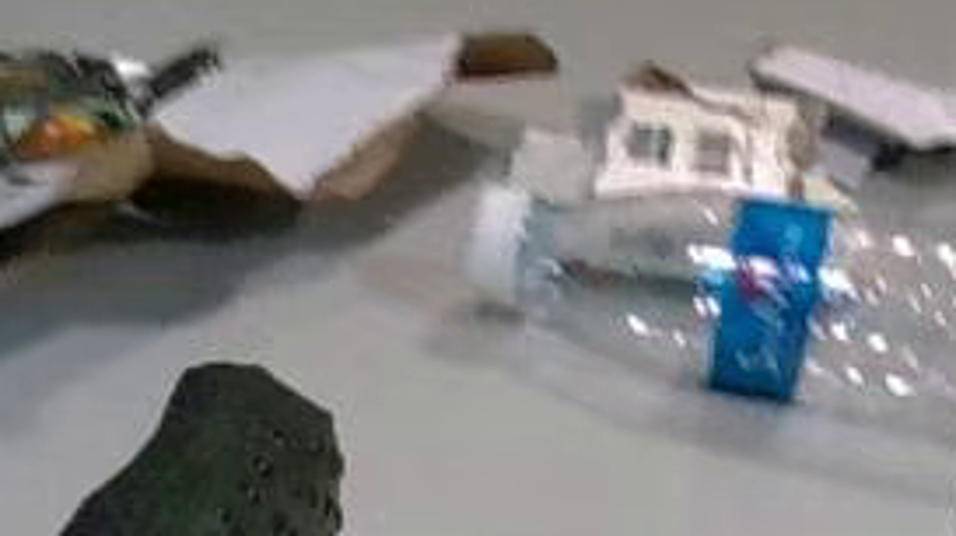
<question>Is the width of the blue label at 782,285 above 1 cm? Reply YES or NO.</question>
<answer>YES</answer>
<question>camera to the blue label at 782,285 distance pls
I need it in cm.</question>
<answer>Close to 34.1 cm.</answer>
